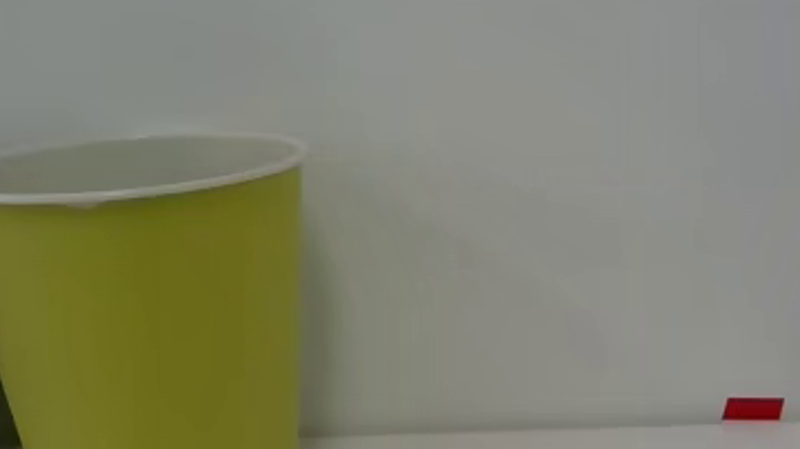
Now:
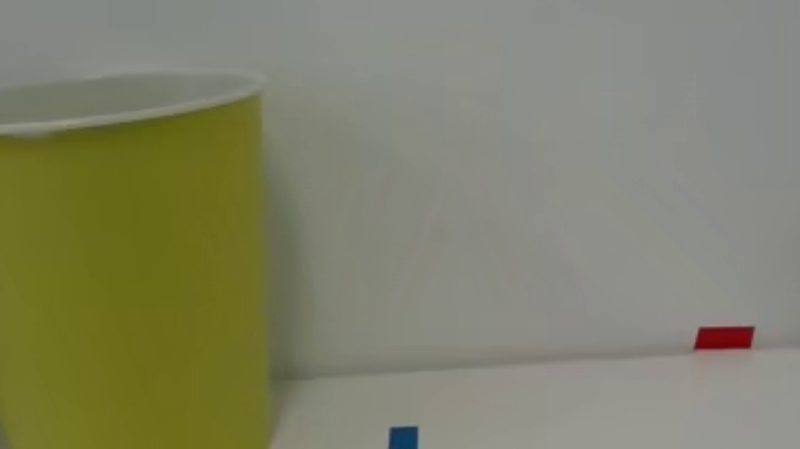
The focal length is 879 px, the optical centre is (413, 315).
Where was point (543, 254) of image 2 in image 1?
[574, 321]
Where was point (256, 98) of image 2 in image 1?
[297, 169]
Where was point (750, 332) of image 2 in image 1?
[779, 404]
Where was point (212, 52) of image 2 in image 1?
[254, 115]
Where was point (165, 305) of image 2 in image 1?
[201, 369]
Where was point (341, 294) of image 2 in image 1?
[371, 354]
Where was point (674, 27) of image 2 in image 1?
[710, 103]
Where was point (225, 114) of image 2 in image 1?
[268, 185]
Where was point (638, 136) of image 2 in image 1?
[672, 208]
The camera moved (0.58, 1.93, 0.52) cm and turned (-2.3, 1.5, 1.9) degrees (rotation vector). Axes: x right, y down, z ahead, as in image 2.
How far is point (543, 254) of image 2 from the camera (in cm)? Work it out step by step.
Same point in image 1: (574, 321)
Lens distortion: small
Without the rotation = (574, 321) rotated by (2.3, -1.5, -1.9) degrees = (550, 281)
Disparity in y = 281 - 254 = 27 px
Pixels from centre = 281 - 315 = -34 px
Depth = (focal length * move down - pixels from centre * move ahead) / disparity = (879 * 1.93 - (-34) * 0.52) / 27 = (1696.47 - (-17.68)) / 27 = 1714.15 / 27 = 63.5 cm
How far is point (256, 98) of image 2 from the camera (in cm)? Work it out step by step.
Same point in image 1: (297, 169)
Lens distortion: small
Without the rotation = (297, 169) rotated by (2.3, -1.5, -1.9) degrees = (267, 136)
Disparity in y = 136 - 98 = 38 px
Pixels from centre = 136 - 315 = -179 px
Depth = (focal length * move down - pixels from centre * move ahead) / disparity = (879 * 1.93 - (-179) * 0.52) / 38 = (1696.47 - (-93.08)) / 38 = 1789.55 / 38 = 47.1 cm
